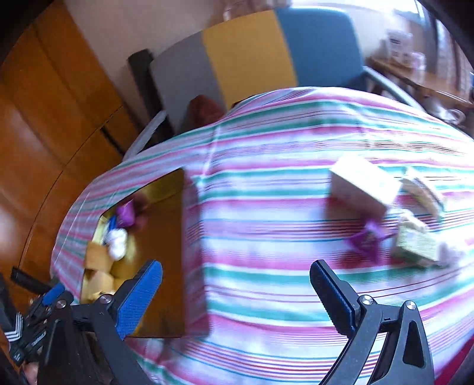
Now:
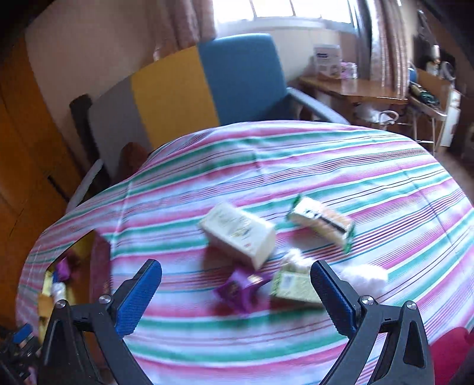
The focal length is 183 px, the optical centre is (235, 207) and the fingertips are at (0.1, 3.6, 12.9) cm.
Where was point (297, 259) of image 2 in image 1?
[413, 219]
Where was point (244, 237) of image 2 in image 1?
[379, 189]
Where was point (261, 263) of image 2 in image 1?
[382, 219]
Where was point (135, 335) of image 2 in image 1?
[236, 293]
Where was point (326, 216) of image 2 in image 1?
[429, 188]
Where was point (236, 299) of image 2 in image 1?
[371, 249]
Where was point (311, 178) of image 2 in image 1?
[407, 153]
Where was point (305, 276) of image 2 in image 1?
[423, 235]
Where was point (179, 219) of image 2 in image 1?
[290, 166]
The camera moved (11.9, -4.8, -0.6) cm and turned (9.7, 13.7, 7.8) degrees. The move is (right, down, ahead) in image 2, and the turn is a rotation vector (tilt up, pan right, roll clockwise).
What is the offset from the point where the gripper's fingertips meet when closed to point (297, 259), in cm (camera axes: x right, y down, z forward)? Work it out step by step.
In image 1: (413, 219)
Lens distortion: too large to triangulate
Estimated depth ≈ 20.8 cm
Right of the camera ≈ 7.6 cm
Down from the camera ≈ 6.4 cm
From the fingertips = (right, down, depth) - fingertips = (7.6, 6.4, 20.8) - (0.1, 3.6, 12.9) = (7.5, 2.8, 7.9) cm
Between the fingers? no
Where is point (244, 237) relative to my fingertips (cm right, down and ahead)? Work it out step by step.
In image 1: (379, 189)
Lens distortion: too large to triangulate
Estimated depth ≈ 22.1 cm
Right of the camera = (x - centre x) × depth / focal length = (244 - 235) × 22.1 / 183 = 1.1 cm
Down from the camera = (y - centre y) × depth / focal length = (237 - 207) × 22.1 / 183 = 3.6 cm
From the fingertips = (right, down, depth) - fingertips = (1.1, 3.6, 22.1) - (0.1, 3.6, 12.9) = (1.0, 0.0, 9.2) cm
Between the fingers? no
